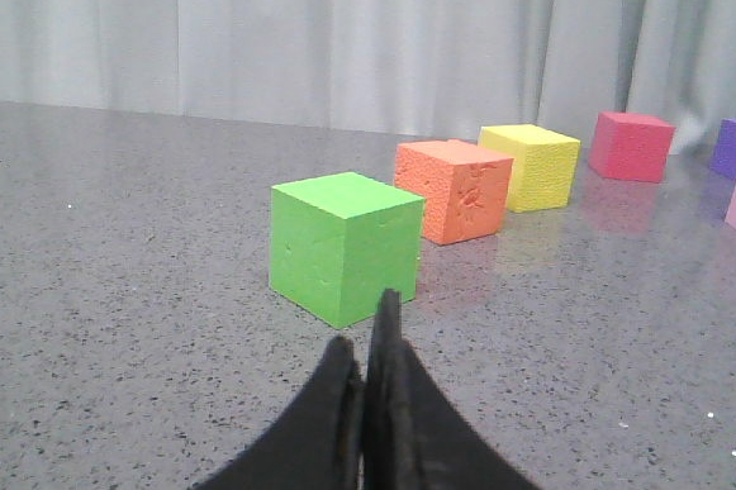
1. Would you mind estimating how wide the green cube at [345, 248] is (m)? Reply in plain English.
The green cube at [345, 248] is roughly 0.083 m across.
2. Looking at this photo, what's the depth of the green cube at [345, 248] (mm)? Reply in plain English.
The depth of the green cube at [345, 248] is 304 mm.
